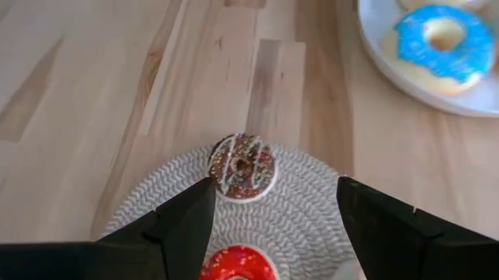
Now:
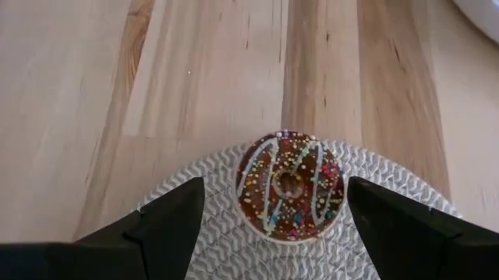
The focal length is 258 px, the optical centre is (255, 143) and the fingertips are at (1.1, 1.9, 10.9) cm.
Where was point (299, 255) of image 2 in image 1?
[247, 214]
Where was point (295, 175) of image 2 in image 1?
[246, 161]
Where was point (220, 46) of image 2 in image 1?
[208, 78]
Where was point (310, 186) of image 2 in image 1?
[253, 166]
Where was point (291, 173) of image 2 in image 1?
[244, 159]
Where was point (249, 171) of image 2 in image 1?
[215, 155]
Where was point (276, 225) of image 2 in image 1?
[229, 187]
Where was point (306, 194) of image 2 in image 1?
[250, 171]
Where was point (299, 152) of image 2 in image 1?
[247, 145]
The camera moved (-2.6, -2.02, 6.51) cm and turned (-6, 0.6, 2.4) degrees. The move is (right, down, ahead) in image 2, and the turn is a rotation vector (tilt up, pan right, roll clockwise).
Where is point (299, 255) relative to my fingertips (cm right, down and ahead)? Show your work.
Same point in image 1: (247, 214)
Lens distortion: small
With the camera's turn undone = (247, 214) rotated by (6, -0.6, -2.4) degrees = (247, 186)
Disparity in y = 186 - 255 = -69 px
Pixels from centre = 186 - 143 = 43 px
Depth = (focal length × move down - pixels from centre × move ahead) / disparity = (258 × (-2.02) - 43 × 6.51) / (-69) = (-521.16 - 279.93) / (-69) = -801.09 / (-69) = 11.6 cm
Right of the camera = (x - centre x) × depth / focal length = (299 - 255) × 11.6 / 258 = 2.0 cm
Down from the camera = (y - centre y) × depth / focal length = (255 - 143) × 11.6 / 258 = 5.0 cm
Offset = (right, down, depth) - fingertips = (2.0, 5.0, 11.6) - (1.1, 1.9, 10.9) = (0.9, 3.1, 0.7) cm
Is that point where the fingertips would close? no
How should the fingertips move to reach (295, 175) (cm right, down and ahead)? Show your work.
Same point in image 1: (246, 161)
Lens distortion: small
With the camera's turn undone = (246, 161) rotated by (6, -0.6, -2.4) degrees = (244, 134)
Disparity in x = 244 - 295 = -51 px
Pixels from centre = 244 - 255 = -11 px
Depth = (focal length × move right - pixels from centre × move ahead) / disparity = (258 × (-2.6) - (-11) × 6.51) / (-51) = (-670.8 - (-71.61)) / (-51) = -599.19 / (-51) = 11.7 cm
Right of the camera = (x - centre x) × depth / focal length = (295 - 255) × 11.7 / 258 = 1.8 cm
Down from the camera = (y - centre y) × depth / focal length = (175 - 143) × 11.7 / 258 = 1.5 cm
Offset = (right, down, depth) - fingertips = (1.8, 1.5, 11.7) - (1.1, 1.9, 10.9) = (0.7, -0.4, 0.8) cm
Is that point where the fingertips would close? maybe
